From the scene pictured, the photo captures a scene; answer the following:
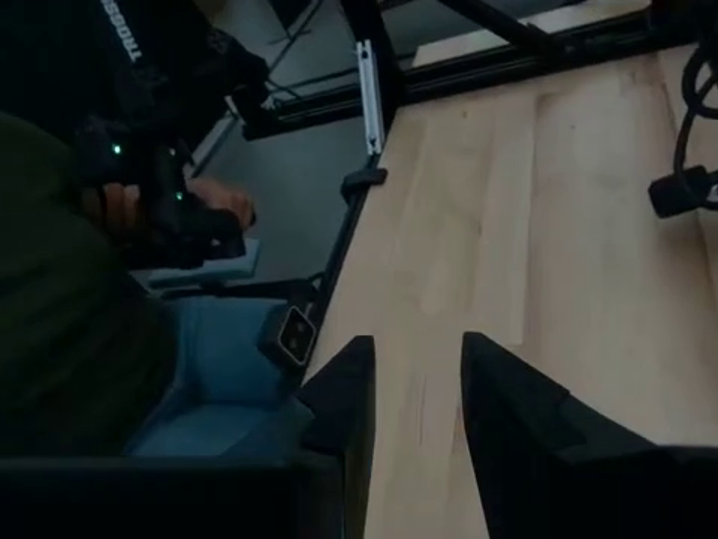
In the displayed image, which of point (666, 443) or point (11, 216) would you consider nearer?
point (666, 443)

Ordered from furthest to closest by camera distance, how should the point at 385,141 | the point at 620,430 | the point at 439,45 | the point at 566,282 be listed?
the point at 439,45 → the point at 385,141 → the point at 566,282 → the point at 620,430

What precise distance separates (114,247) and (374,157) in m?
0.37

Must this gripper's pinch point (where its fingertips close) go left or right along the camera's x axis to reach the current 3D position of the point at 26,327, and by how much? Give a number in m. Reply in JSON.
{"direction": "left", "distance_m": 0.377}

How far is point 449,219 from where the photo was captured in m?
0.52

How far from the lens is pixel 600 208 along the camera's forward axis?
0.45m

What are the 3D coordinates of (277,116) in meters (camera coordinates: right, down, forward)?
(-0.135, -0.255, 0.809)

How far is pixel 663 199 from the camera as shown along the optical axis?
36.0 centimetres

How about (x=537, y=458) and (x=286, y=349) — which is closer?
(x=537, y=458)

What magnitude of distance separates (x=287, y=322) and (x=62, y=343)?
0.31 m

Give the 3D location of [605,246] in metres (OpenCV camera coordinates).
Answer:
(0.215, -0.020, 0.419)

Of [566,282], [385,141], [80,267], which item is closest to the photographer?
[566,282]

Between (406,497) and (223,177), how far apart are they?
2.42m

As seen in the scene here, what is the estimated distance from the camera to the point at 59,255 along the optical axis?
57.3cm

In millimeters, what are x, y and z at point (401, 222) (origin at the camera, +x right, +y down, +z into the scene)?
(48, -53, 546)

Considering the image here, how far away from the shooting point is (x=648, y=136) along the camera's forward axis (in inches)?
19.08

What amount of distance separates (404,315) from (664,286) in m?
0.21

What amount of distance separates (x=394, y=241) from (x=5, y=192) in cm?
44.2

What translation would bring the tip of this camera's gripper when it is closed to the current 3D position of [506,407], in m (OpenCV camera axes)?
(0.011, 0.002, -0.036)

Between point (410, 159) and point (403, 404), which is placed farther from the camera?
point (410, 159)

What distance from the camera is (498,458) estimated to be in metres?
0.08

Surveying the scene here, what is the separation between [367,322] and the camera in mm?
467

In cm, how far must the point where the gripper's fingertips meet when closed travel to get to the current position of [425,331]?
33.1

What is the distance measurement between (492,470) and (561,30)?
0.71m

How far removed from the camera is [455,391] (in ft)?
1.26

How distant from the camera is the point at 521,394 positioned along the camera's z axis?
0.241ft

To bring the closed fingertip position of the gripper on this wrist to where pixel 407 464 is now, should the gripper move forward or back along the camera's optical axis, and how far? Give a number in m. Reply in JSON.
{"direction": "forward", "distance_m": 0.250}
